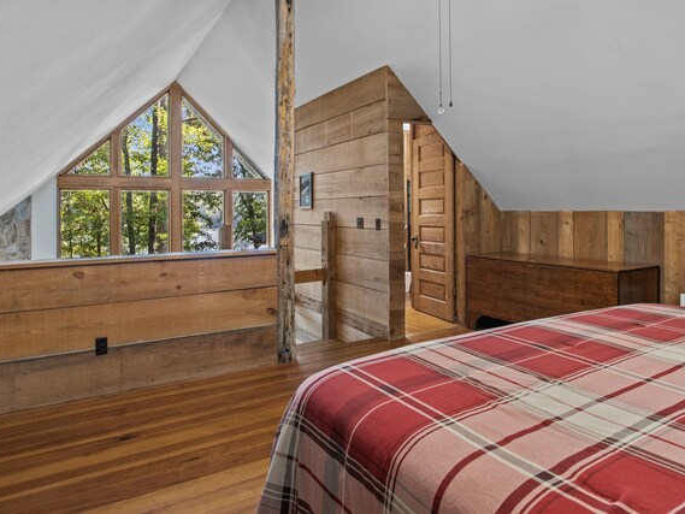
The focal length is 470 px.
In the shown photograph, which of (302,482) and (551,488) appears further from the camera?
(302,482)

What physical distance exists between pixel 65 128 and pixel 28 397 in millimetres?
2680

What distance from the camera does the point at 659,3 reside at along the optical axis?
2113 millimetres

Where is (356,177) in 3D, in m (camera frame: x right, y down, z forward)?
(0.13, -0.71, 4.17)

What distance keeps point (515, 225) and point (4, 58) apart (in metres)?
3.70

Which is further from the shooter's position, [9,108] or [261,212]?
[261,212]

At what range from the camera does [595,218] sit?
11.4ft

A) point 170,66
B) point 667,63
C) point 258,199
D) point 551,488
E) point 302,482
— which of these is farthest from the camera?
point 258,199

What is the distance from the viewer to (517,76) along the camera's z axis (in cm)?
291

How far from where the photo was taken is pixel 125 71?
3950mm

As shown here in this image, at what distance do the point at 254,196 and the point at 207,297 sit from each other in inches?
198

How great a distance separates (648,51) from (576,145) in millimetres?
806

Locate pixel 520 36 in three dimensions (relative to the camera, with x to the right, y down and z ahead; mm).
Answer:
(1005, -1244, 2652)

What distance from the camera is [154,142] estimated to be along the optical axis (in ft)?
23.3

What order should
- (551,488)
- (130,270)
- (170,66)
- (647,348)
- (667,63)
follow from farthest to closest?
(170,66), (130,270), (667,63), (647,348), (551,488)

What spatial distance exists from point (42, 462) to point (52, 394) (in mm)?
688

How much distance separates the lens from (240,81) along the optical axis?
5.52m

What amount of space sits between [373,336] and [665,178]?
2.37 metres

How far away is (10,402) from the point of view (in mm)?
2458

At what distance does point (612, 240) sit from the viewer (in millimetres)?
3376

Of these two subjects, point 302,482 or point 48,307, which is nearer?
point 302,482

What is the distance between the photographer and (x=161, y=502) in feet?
5.54

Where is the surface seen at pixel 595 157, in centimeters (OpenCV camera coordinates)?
(164, -65, 305)
